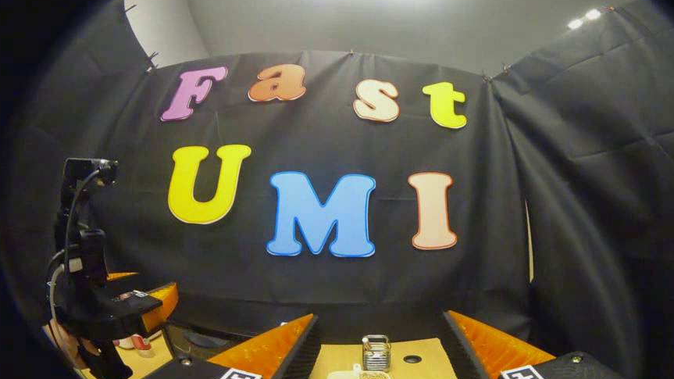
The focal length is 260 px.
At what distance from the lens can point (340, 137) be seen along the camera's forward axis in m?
0.840

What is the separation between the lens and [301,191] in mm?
766

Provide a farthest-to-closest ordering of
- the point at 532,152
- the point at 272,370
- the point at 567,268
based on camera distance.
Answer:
the point at 532,152 → the point at 567,268 → the point at 272,370

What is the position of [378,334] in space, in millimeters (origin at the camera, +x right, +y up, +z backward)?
(111, -502, -643)

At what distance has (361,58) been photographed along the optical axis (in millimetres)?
1009

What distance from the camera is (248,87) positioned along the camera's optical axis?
3.015 ft

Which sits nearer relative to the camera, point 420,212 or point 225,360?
point 225,360

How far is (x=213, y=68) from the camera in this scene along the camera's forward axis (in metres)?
0.971

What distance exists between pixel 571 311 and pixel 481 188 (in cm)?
61.3

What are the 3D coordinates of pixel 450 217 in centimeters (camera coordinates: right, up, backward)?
(37.5, -10.3, -76.6)

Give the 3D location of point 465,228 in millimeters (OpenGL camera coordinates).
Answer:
(433, -145, -755)

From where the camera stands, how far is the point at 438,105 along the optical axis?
932 mm

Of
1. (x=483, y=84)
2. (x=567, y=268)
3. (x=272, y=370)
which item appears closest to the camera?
(x=272, y=370)

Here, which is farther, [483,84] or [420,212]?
[483,84]

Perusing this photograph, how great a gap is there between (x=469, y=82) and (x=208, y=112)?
118.2 centimetres

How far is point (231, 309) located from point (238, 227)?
0.952ft

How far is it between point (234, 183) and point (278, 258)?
1.002 feet

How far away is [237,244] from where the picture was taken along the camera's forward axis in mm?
709

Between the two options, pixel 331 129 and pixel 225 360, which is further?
pixel 331 129

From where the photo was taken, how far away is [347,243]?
721 millimetres

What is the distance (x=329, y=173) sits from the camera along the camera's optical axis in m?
0.793

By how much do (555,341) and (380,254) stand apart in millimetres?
750

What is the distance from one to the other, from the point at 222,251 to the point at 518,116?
4.193 ft
